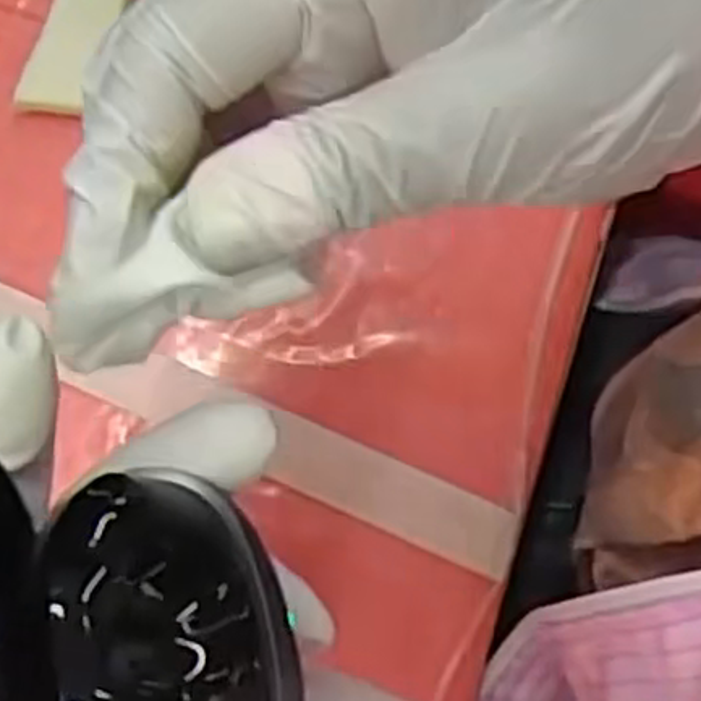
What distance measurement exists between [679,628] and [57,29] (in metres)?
0.252

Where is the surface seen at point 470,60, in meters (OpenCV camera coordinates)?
(0.018, -0.044, 0.170)

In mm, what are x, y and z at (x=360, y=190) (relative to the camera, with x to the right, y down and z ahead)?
(1, -25, 171)

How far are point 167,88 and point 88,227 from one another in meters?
0.025

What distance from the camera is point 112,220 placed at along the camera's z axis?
0.166m

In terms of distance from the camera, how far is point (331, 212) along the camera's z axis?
173mm

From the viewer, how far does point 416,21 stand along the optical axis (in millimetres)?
172

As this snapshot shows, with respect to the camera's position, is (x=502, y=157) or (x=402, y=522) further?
(x=402, y=522)

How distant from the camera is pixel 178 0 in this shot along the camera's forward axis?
16.8 centimetres

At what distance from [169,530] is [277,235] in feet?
0.178

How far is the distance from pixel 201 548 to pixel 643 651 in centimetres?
9.6

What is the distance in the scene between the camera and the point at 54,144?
13.46 inches

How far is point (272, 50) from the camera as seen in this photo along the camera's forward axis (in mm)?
170

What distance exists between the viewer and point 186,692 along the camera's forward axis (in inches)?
7.00

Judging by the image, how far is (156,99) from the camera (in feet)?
0.548

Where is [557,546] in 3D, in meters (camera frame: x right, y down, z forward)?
(0.070, 0.066, 0.388)

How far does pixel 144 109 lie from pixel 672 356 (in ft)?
0.613

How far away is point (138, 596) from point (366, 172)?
0.258 ft

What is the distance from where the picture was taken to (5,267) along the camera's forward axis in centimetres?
32.9
